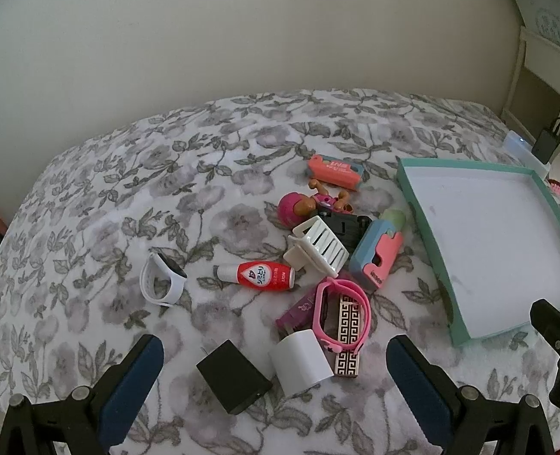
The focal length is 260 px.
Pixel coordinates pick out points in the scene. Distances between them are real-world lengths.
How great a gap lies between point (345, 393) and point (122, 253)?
1.014 ft

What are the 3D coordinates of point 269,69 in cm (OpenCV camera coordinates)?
(-2.0, -35.7, 51.6)

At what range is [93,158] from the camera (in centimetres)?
50.1

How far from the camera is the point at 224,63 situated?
50.3 cm

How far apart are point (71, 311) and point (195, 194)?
0.788 feet

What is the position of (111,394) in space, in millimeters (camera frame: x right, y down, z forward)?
(-54, 51, 58)

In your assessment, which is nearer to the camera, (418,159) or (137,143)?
(418,159)

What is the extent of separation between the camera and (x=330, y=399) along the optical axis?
182mm

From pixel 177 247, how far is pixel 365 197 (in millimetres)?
236

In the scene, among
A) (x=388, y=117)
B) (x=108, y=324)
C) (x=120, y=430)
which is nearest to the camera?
(x=120, y=430)

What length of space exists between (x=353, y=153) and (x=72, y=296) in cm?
44.8

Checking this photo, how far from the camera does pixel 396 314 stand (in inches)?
8.70

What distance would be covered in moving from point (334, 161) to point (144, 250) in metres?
0.268

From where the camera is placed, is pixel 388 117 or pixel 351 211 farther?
pixel 388 117

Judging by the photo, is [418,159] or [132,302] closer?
[132,302]

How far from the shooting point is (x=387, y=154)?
359 mm

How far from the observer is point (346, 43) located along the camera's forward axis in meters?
0.463

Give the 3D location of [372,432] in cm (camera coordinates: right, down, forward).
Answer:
(7.8, 16.3, 15.8)

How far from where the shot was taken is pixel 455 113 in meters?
0.438

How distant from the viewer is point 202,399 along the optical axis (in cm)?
19.0

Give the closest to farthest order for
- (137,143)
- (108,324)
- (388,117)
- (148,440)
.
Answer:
(148,440)
(108,324)
(388,117)
(137,143)

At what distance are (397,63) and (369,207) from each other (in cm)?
43.4

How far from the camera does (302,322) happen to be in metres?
0.222
